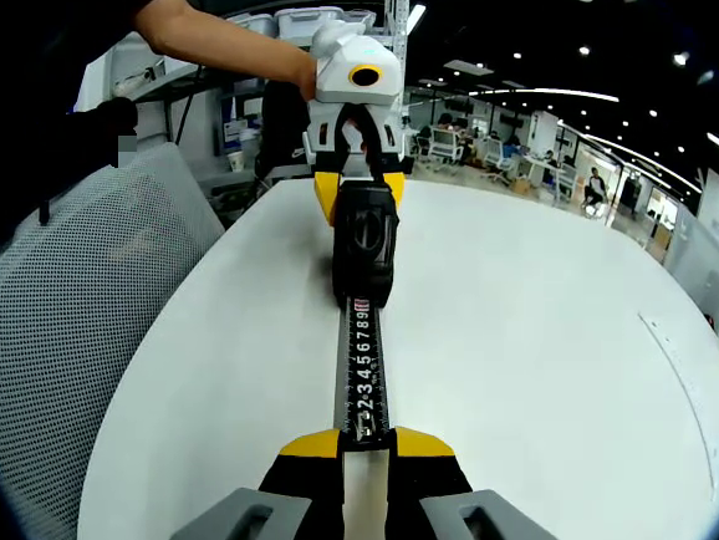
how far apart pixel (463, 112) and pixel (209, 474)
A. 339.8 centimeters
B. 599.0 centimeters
B

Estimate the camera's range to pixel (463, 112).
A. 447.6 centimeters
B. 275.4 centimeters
A

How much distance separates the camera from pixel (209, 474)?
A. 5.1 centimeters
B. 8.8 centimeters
B

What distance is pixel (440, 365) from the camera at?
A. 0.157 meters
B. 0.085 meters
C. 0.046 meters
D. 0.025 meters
A

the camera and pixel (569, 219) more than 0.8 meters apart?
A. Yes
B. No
B

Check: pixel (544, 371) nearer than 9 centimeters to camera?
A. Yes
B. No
B

